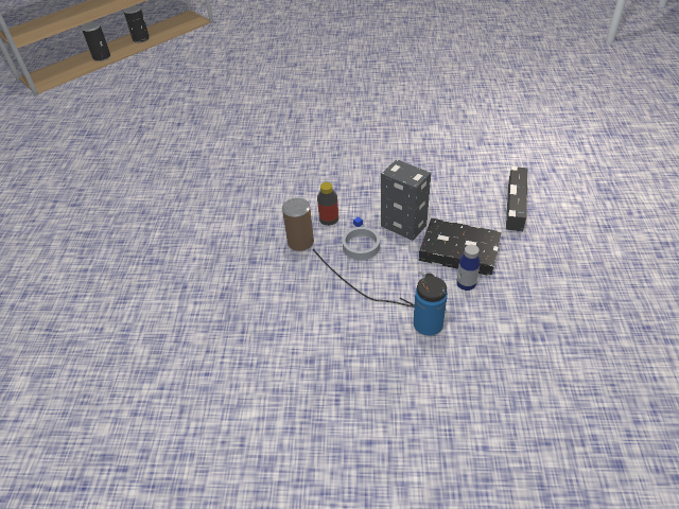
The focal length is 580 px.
Tell me which of pixel 434,285 and the box near 517,199 is more distant from the lens.
Answer: the box near 517,199
Tell me which of pixel 479,241 and pixel 340,177 is more distant from the lens.
Answer: pixel 340,177
Tell me which of the book near 452,242 and pixel 246,45 is more distant from the lens.
Answer: pixel 246,45
Along the viewing direction, how far away is the can near 298,224, in m?
Answer: 1.37 meters
What distance is pixel 637,185 from the camera at, in m?
Answer: 1.55 meters
So how far away from us is pixel 295,235 in this picture, in m?
Answer: 1.40 meters
